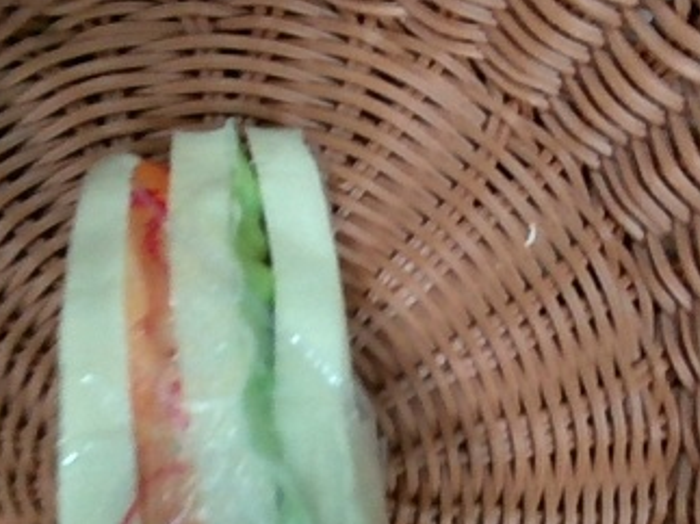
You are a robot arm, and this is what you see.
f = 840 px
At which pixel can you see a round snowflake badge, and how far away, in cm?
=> not in the image
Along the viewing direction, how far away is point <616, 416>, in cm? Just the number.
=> 20
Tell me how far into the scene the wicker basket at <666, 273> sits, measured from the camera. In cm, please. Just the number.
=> 19
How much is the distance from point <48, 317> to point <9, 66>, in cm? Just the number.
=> 6
